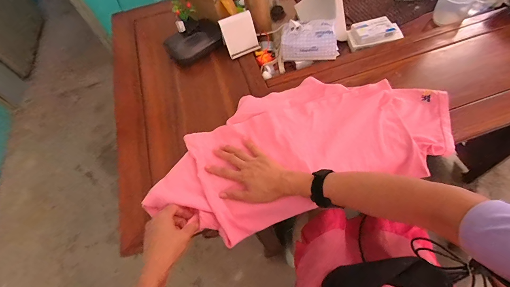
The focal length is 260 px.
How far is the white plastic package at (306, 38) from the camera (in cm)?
66.1
